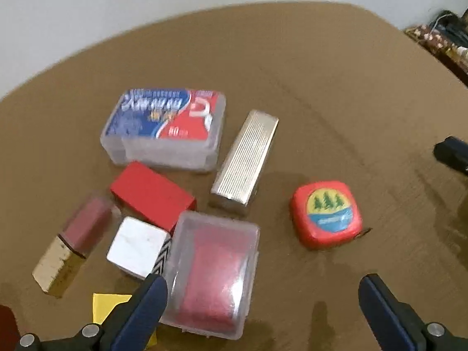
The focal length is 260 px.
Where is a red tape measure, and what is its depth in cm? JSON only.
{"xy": [326, 213], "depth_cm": 15.7}
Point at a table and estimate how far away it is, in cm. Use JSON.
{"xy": [348, 69], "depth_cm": 26.8}
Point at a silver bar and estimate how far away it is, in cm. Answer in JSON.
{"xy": [245, 160], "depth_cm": 16.7}
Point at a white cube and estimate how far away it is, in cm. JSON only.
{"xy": [136, 248], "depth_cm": 12.4}
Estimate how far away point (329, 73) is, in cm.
25.6
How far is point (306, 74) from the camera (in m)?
0.247
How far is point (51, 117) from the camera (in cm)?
18.3
